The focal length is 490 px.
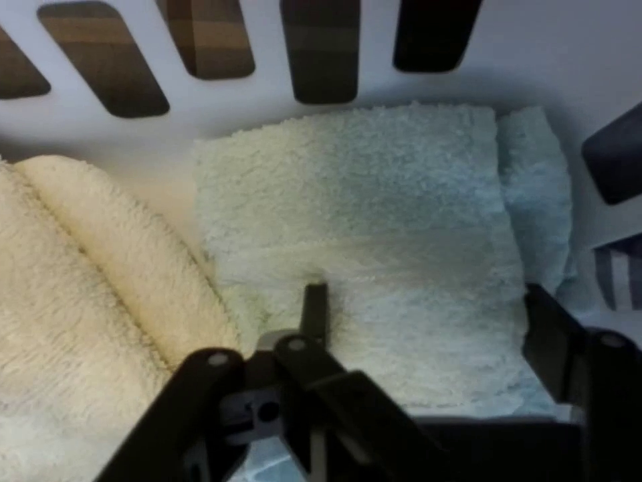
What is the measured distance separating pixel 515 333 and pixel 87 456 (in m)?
0.13

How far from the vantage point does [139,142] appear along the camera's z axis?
0.18 m

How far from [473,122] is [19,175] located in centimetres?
15.1

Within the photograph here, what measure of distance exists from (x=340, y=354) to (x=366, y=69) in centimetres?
9.0

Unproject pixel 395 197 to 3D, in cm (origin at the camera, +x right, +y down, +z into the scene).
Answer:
(2.3, -1.3, 15.0)

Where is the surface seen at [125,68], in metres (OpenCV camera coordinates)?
(-0.058, -0.051, 0.149)

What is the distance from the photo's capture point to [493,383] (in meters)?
0.15

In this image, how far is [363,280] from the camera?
151mm

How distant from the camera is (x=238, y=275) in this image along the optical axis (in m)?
0.16

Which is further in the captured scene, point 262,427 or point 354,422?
point 262,427

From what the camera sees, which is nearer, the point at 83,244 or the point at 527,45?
the point at 527,45

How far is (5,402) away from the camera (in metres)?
0.14

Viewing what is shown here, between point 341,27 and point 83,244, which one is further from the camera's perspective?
point 83,244

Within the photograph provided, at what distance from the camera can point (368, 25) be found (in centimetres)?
13.6

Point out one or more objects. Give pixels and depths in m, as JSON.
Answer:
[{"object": "green towel", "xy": [366, 187], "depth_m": 0.151}]

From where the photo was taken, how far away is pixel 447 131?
0.15 metres

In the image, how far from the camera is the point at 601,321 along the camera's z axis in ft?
0.50

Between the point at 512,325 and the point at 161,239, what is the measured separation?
4.66 inches
